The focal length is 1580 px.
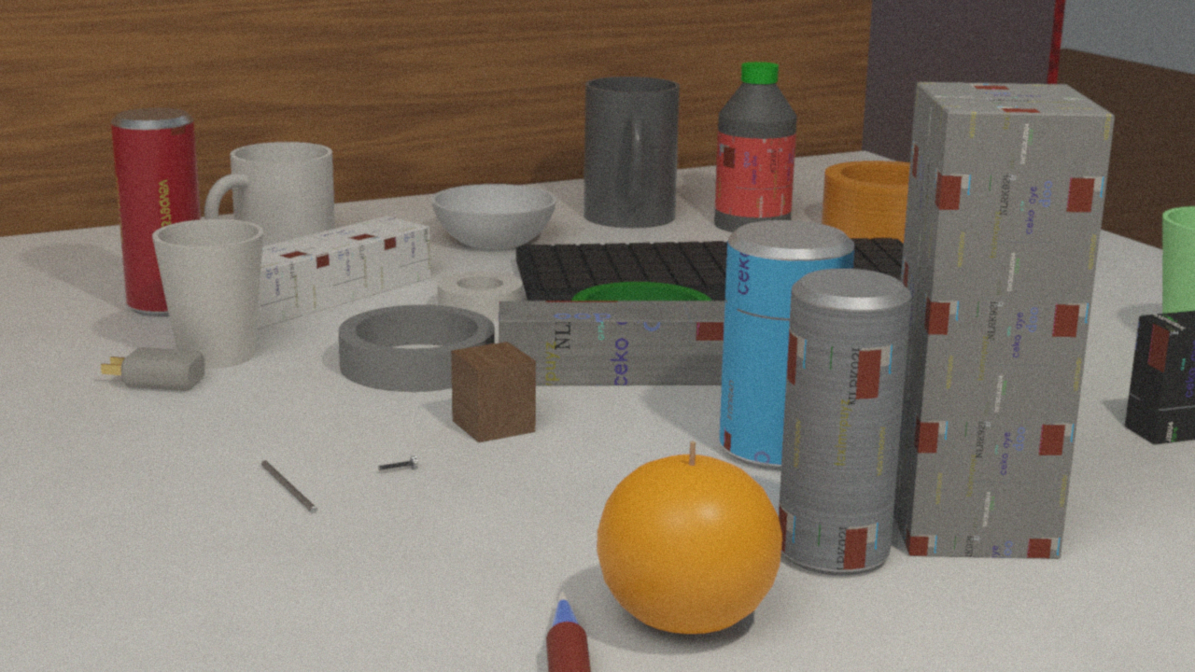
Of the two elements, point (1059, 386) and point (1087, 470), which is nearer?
point (1059, 386)

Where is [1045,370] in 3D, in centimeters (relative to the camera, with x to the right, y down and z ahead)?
(20.3, 1.5, 71.6)

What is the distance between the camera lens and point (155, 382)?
93.3 centimetres

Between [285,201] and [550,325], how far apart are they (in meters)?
0.319

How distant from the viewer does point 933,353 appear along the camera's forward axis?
2.344 ft

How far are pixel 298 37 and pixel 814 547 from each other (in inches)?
31.00

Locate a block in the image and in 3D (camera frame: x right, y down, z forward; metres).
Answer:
(493, 391), at (-0.057, 0.030, 0.865)

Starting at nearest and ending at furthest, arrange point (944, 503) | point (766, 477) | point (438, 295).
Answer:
1. point (944, 503)
2. point (766, 477)
3. point (438, 295)

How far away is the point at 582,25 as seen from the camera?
1450 millimetres

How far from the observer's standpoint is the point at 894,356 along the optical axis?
0.697 m

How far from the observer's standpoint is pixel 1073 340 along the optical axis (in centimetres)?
71.2

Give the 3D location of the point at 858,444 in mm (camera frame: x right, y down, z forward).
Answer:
(116, 48, 703)

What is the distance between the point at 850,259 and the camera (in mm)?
819

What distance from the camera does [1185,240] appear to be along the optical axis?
980 mm

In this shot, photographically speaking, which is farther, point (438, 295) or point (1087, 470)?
point (438, 295)

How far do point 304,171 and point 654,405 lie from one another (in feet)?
1.259

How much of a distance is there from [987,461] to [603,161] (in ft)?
2.052

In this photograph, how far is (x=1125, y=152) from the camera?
4.877m
